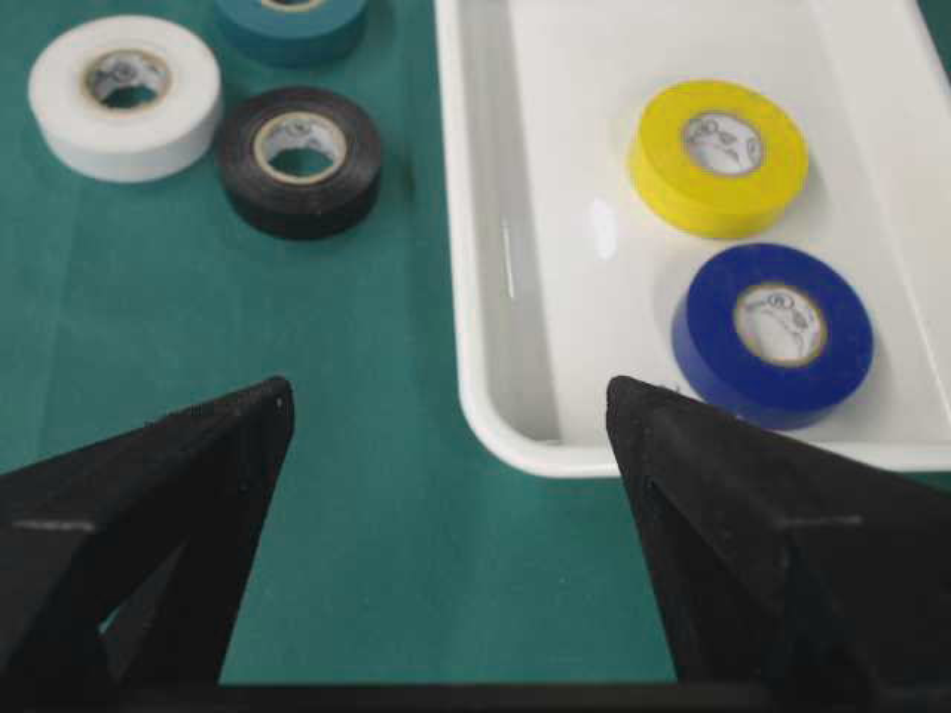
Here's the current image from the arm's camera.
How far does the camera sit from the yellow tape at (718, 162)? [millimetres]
426 mm
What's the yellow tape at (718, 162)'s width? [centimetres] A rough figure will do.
7 cm
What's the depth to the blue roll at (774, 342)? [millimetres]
376 mm
